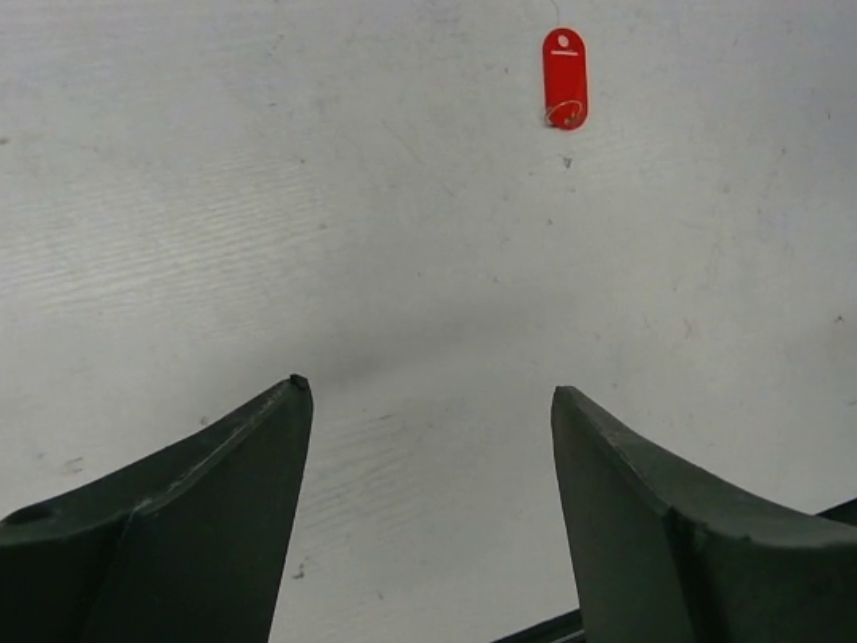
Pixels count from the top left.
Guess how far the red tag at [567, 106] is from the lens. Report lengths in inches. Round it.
approx. 12 inches
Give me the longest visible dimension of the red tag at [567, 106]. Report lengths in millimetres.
approx. 49 millimetres
